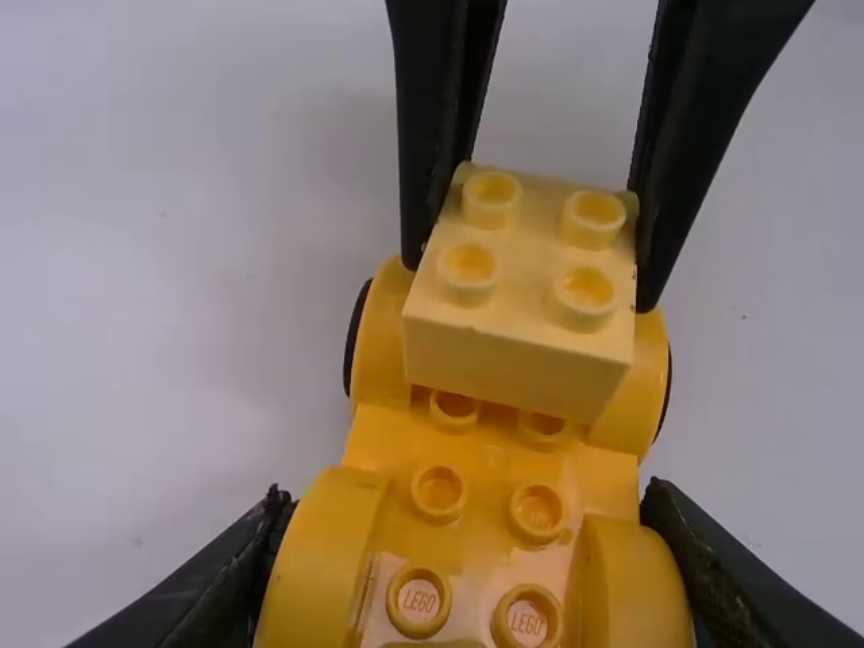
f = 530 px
Q1. For the next grasp on the light yellow block, shift left or shift right?
A1. right

Q2. To have my jaws aim straight at the light yellow block, which way in my camera view: up or down?
A2. Direction: up.

